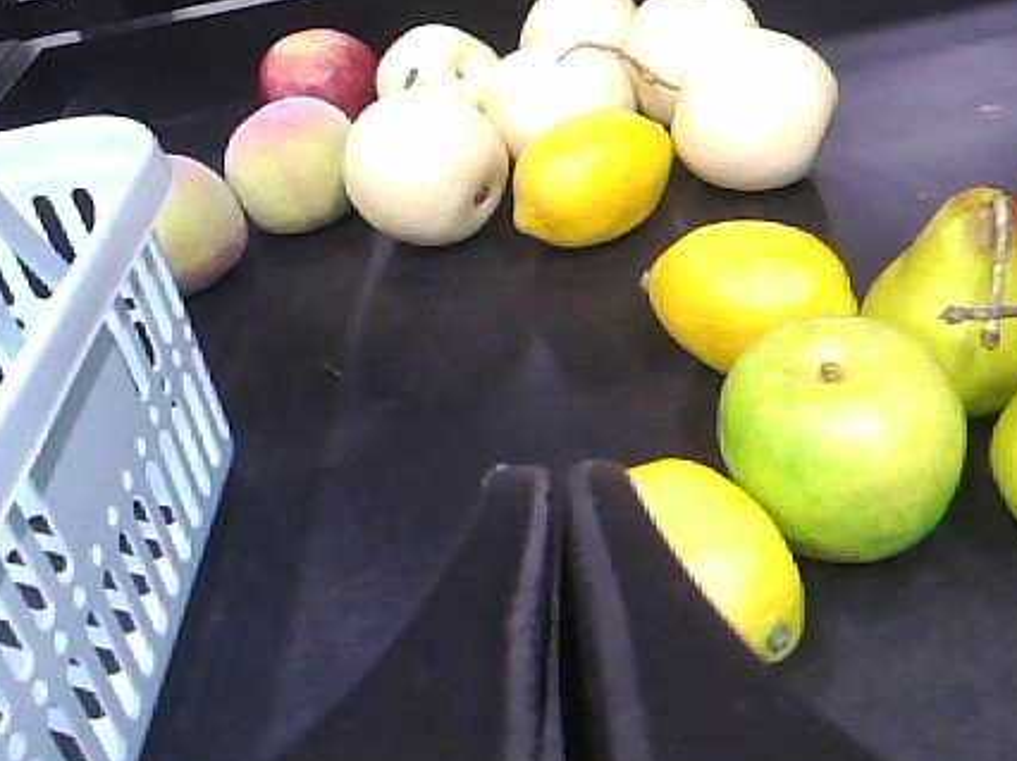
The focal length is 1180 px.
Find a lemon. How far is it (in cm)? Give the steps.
Location: (715, 528)
Endpoints: (666, 459), (796, 639)
Span in pixels = √((796 − 666)² + (639 − 459)²) = 222 px
Real span ≈ 6.9 cm
Distance from the camera = focal length × real span / span in pixels = 1180 × 6.9 / 222 = 36.7 cm
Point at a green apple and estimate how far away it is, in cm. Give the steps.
Location: (843, 421)
Endpoints: (762, 337), (932, 528)
Span in pixels = √((932 − 762)² + (528 − 337)²) = 256 px
Real span ≈ 8.2 cm
Distance from the camera = focal length × real span / span in pixels = 1180 × 8.2 / 256 = 37.8 cm
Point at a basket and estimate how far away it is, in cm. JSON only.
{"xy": [10, 461], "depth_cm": 30.6}
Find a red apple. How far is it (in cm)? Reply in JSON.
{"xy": [323, 63], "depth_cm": 71.6}
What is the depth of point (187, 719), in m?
0.410
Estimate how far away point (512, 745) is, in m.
0.070
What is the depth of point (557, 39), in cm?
67.1
